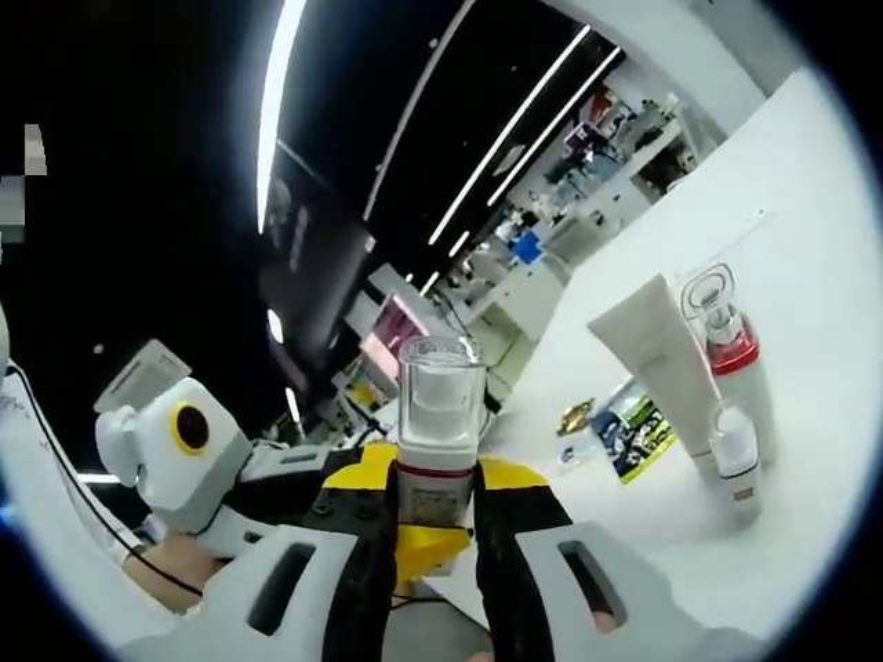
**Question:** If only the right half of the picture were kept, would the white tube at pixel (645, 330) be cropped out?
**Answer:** no

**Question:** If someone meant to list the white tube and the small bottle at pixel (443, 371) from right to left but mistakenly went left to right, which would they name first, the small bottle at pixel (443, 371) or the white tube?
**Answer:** the small bottle

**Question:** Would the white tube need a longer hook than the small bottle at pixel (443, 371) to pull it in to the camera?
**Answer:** yes

